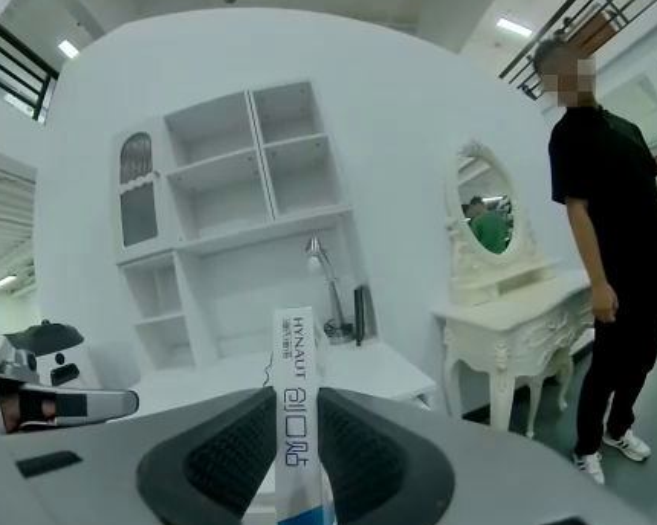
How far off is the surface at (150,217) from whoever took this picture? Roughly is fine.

Approx. 30 inches.

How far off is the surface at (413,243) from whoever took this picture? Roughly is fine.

Approx. 45 inches.

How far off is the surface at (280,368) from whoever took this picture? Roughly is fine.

Approx. 4 inches.

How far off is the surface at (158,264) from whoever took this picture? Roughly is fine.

Approx. 34 inches.

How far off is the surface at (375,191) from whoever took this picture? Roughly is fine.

Approx. 44 inches.

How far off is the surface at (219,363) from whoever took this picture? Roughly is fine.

Approx. 34 inches.

